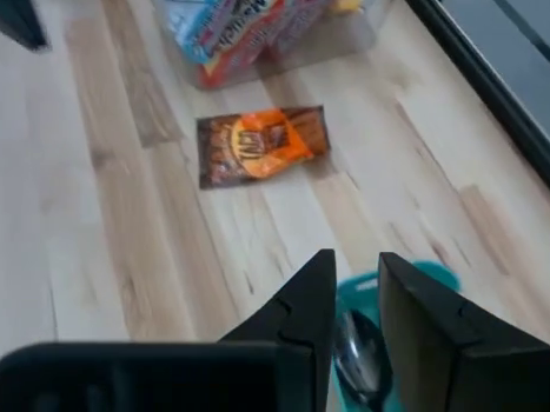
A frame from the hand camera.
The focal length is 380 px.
Measured along the approach axis, the fingertips are short of the small teal container at (358, 288) by 13 cm.
In this image, the metal spoon at (360, 354) sits on the gripper's right.
The distance from the camera to the metal spoon at (360, 354) is 27 cm.
